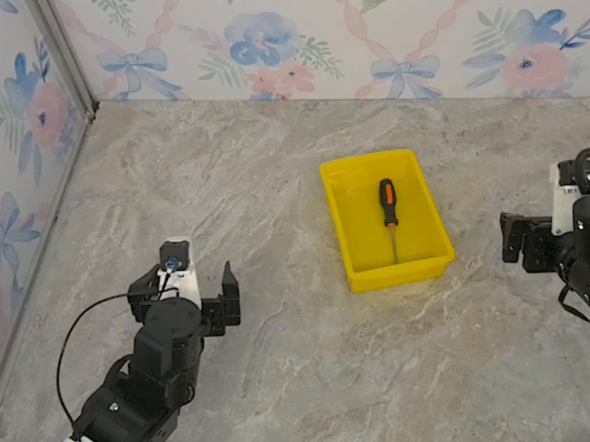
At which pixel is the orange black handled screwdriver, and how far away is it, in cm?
(389, 197), 103.8 cm
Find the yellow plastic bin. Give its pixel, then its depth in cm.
(373, 252), 99.3 cm
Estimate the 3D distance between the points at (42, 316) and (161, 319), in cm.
44.9
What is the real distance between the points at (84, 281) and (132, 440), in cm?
47.3
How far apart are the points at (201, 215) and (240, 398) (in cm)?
34.2
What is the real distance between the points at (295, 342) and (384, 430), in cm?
18.5
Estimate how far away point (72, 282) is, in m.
0.967
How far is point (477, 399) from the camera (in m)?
0.849
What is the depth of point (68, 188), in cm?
115.3
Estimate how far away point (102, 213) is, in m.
1.056
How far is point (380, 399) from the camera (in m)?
0.848
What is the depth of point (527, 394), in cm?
85.3
